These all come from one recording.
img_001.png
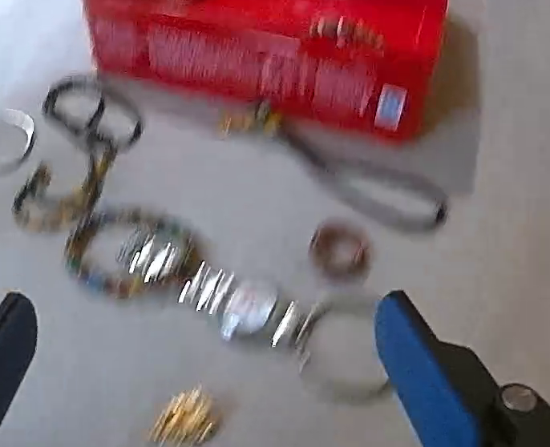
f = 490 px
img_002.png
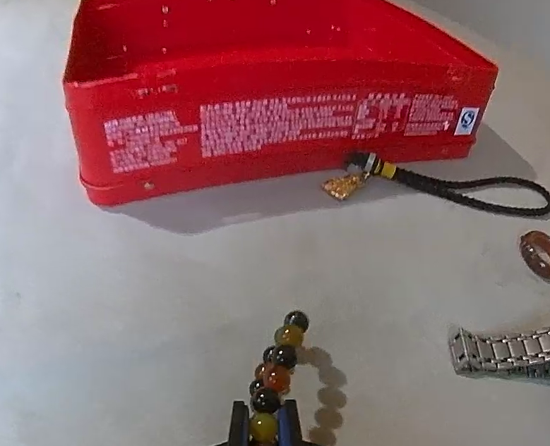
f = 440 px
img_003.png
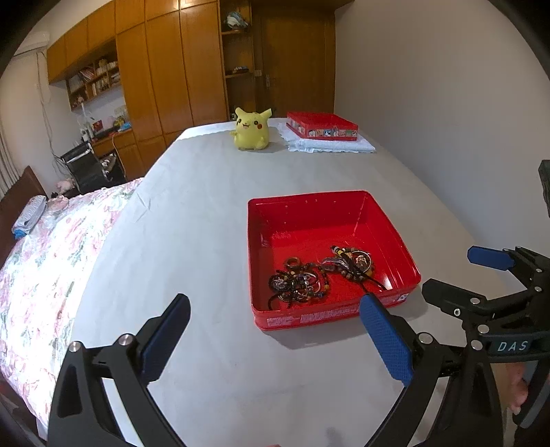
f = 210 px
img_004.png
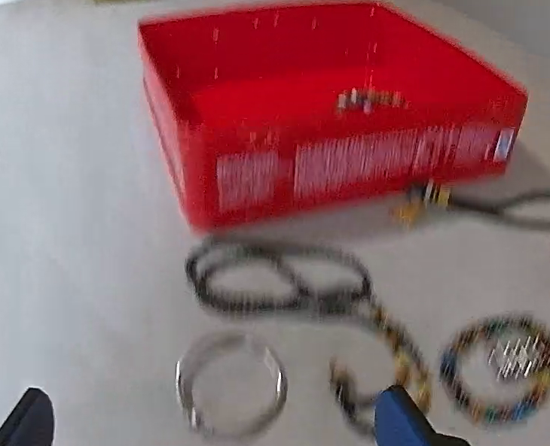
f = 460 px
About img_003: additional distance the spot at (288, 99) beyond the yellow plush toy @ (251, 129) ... 166 centimetres
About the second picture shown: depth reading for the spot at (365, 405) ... 14 centimetres
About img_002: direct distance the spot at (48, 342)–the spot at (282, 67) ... 15 centimetres
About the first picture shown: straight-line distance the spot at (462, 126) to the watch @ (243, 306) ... 21 centimetres
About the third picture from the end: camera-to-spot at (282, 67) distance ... 19 centimetres
